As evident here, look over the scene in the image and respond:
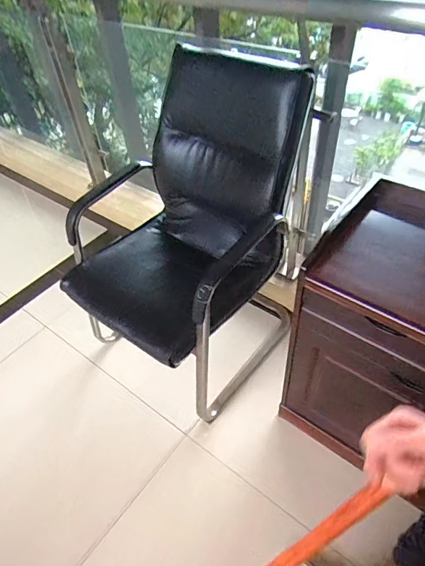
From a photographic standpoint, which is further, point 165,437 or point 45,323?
point 45,323

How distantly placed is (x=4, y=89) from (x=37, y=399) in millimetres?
1431

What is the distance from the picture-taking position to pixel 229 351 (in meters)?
1.707

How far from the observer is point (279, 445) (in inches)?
52.77

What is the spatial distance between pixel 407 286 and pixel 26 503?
1312 mm

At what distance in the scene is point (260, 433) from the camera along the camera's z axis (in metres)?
1.339

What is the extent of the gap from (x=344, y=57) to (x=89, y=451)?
1.417 m

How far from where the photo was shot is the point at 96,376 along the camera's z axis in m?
1.464

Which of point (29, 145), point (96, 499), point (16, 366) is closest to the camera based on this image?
point (96, 499)

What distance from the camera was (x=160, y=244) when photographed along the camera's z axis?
1299 mm

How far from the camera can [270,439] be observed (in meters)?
1.344

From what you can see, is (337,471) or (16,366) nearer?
(337,471)

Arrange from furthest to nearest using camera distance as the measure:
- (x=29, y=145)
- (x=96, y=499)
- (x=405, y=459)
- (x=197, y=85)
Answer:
1. (x=29, y=145)
2. (x=96, y=499)
3. (x=197, y=85)
4. (x=405, y=459)

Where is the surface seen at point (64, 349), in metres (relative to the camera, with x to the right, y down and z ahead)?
(-0.555, 0.248, 1.513)

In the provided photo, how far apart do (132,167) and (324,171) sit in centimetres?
69.6

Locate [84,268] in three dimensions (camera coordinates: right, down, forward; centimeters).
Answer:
(-37.7, -4.2, 119.0)

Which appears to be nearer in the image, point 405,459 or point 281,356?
point 405,459

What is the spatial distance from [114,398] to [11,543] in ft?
1.644

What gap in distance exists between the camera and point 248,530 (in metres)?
1.175

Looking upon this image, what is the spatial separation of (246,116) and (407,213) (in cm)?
46.3

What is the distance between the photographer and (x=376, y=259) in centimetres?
98.4

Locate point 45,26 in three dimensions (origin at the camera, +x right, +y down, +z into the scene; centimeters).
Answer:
(-53.8, -82.7, 129.7)

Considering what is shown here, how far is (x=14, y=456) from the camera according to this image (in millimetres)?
1372
